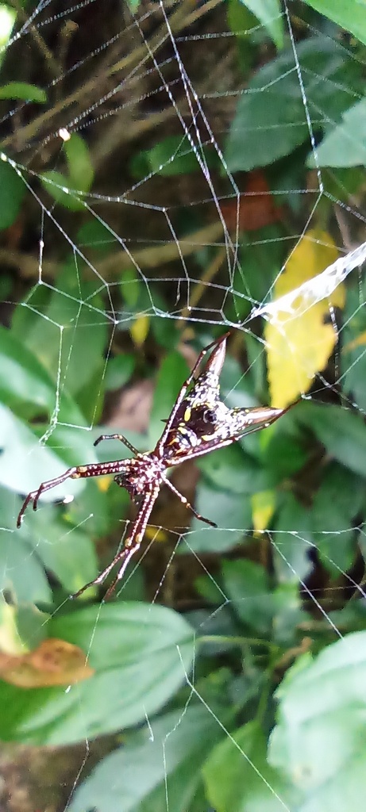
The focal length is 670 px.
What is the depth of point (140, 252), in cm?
19.5
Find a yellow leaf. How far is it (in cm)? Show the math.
Position in the image: (303, 323)
Opposite edges: (282, 407), (318, 229)
Apparent span = √((318 − 282)² + (407 − 229)²) = 182 px
Actual span ≈ 5.0 cm
Distance = focal length × actual span / apparent span = 670 × 5.0 / 182 = 18.4 cm
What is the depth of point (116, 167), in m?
0.184
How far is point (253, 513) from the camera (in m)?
0.194
